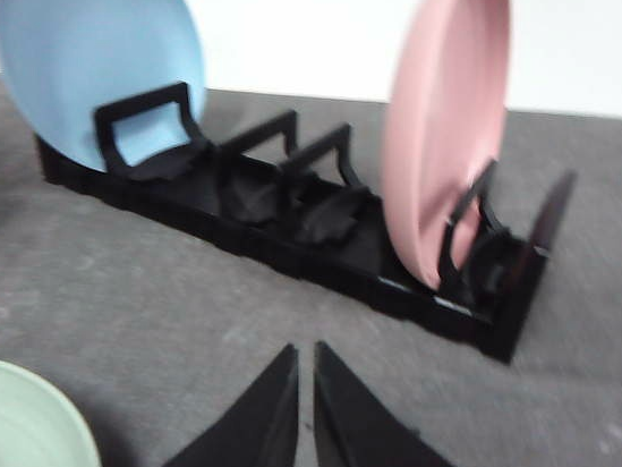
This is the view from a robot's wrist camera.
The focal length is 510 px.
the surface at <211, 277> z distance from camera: 13.7 inches
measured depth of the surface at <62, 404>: 8.7 inches
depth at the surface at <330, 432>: 3.2 inches
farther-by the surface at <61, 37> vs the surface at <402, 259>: 4.6 inches
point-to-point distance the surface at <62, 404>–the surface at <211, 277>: 5.5 inches
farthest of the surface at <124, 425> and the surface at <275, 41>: The surface at <275, 41>
